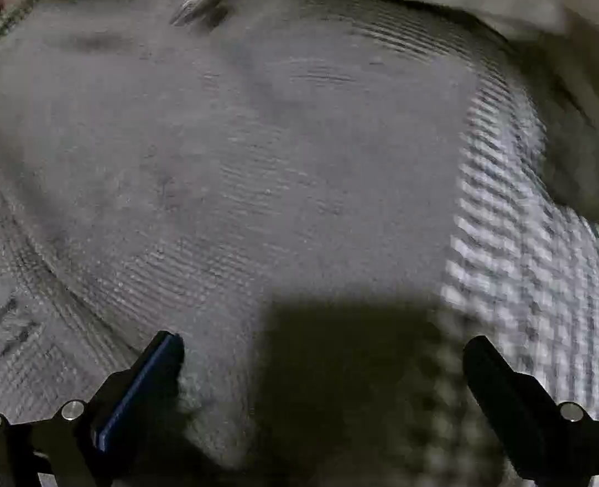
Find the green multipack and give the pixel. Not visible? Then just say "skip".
skip
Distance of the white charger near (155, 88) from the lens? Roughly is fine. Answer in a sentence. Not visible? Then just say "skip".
skip
How much distance lies between pixel (131, 250) and pixel (540, 374), point to point? Roughly is fine. Tell me briefly.
approx 250 mm
Could you work out the distance between pixel (567, 364) and pixel (47, 218)? Roughly is fine. Tell me briefly.
Approximately 335 mm.
